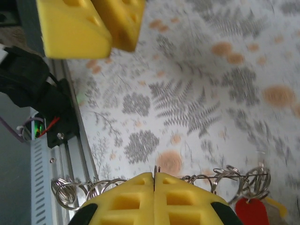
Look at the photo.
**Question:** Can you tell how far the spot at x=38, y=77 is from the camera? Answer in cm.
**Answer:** The camera is 33.4 cm from the spot at x=38, y=77.

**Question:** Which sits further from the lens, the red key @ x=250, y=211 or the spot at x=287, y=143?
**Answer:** The farther one is the spot at x=287, y=143.

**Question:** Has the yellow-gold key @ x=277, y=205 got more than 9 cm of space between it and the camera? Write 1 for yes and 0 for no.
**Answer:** 1

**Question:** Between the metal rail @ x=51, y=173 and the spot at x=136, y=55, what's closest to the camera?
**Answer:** Looks like the metal rail @ x=51, y=173.

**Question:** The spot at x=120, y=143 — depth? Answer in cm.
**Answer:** It's roughly 32.6 cm from the lens.

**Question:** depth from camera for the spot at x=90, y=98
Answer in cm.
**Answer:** Depth: 41.9 cm.

